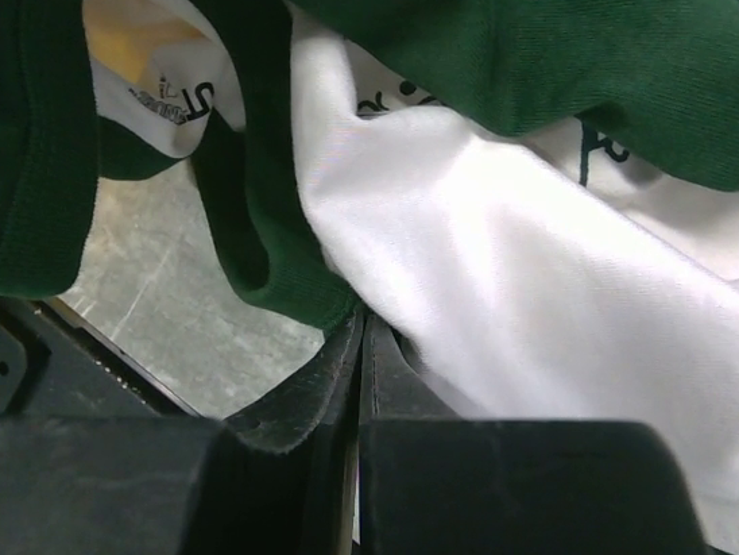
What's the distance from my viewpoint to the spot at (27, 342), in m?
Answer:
0.235 m or so.
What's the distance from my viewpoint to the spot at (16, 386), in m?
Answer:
0.234 m or so.
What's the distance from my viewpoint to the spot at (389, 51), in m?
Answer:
0.132 m or so.
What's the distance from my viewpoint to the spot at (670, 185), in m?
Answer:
0.134 m or so.
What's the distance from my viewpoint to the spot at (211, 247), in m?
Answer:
0.214 m or so.
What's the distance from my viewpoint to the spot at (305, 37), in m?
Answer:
0.135 m or so.
